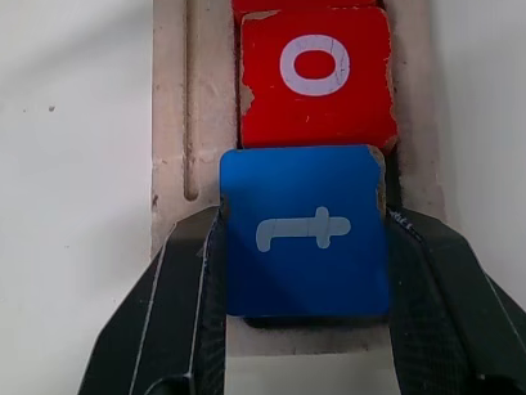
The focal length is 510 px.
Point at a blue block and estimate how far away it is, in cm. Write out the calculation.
Location: (304, 209)
Edges: (301, 148), (306, 316)
Span in pixels = √((306 − 301)² + (316 − 148)²) = 168 px
True span ≈ 3.1 cm
Distance from the camera = focal length × true span / span in pixels = 510 × 3.1 / 168 = 9.4 cm
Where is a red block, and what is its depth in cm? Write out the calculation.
Location: (314, 88)
Edges: (241, 79), (390, 79)
Span in pixels = 390 − 241 = 149 px
True span ≈ 3.2 cm
Distance from the camera = focal length × true span / span in pixels = 510 × 3.2 / 149 = 11.0 cm
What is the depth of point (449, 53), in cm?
13.3
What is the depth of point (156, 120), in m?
0.119
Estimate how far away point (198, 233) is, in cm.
8.4
